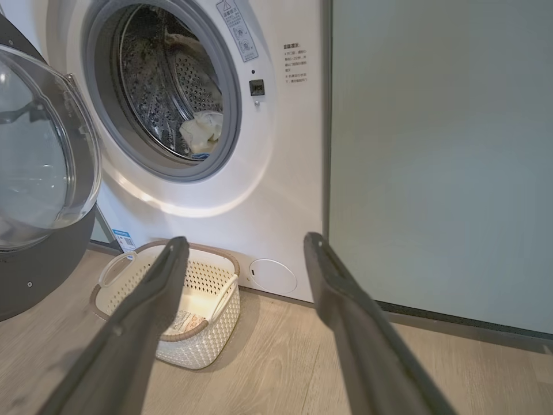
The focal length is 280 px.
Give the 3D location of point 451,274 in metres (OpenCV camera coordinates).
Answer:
(0.273, 0.105, 0.464)

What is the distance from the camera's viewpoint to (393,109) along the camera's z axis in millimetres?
353

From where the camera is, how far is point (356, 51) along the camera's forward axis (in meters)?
0.329

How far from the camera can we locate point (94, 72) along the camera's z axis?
18.54 inches

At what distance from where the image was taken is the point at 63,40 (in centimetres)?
45.0

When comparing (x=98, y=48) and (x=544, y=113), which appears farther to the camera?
(x=98, y=48)

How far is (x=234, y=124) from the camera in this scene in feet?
1.457

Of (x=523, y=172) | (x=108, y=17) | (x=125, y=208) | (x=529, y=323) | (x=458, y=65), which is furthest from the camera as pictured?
(x=125, y=208)

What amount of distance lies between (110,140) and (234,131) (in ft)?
0.970

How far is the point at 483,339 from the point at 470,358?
0.049m

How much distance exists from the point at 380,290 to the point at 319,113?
0.342m

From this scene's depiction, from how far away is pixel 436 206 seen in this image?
40.8 centimetres

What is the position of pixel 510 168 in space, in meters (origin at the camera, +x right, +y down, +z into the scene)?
(0.278, -0.047, 0.354)

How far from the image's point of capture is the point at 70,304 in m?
0.706

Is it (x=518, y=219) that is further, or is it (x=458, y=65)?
(x=518, y=219)

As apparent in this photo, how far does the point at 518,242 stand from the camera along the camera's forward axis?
1.323 feet

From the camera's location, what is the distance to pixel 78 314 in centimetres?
67.2

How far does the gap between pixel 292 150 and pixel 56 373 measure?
2.236 ft

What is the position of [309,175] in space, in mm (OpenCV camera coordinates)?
(49, -49, 438)

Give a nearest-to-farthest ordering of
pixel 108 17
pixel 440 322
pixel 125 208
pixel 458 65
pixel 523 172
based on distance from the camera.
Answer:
pixel 458 65
pixel 523 172
pixel 108 17
pixel 440 322
pixel 125 208

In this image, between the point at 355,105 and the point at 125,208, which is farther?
the point at 125,208

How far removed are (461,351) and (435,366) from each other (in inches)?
2.40

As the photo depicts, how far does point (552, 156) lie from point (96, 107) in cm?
69.8
